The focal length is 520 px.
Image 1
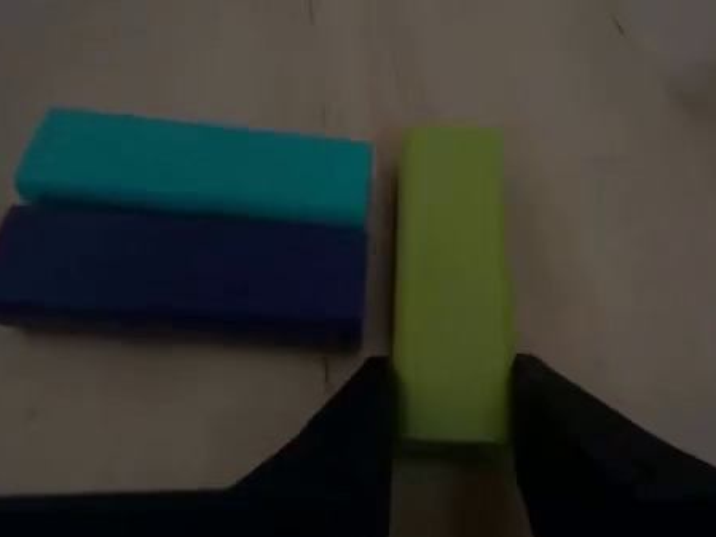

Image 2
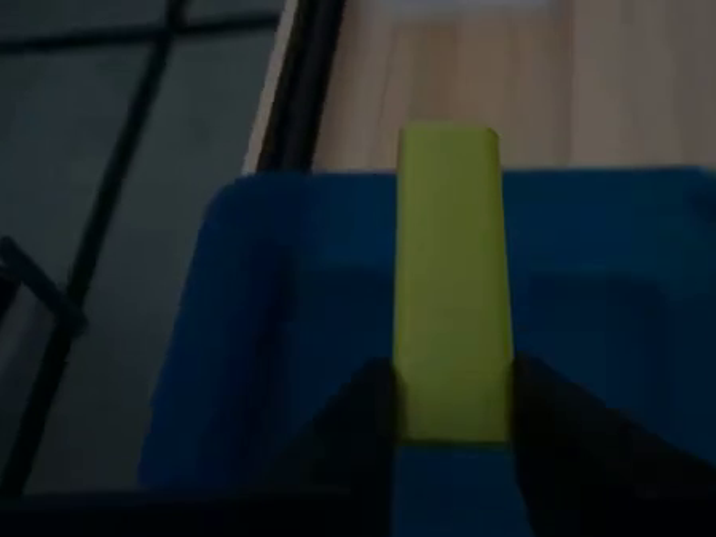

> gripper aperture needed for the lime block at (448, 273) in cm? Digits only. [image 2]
2.3
